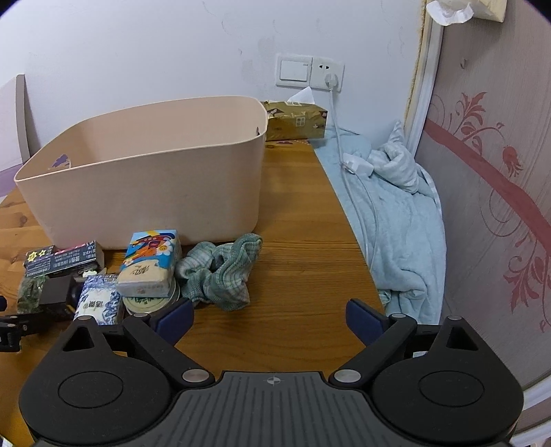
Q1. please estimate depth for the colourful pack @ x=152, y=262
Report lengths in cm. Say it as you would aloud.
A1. nineteen centimetres

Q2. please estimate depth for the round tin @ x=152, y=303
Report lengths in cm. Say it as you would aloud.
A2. nineteen centimetres

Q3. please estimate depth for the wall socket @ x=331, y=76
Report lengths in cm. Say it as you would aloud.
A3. fifty-five centimetres

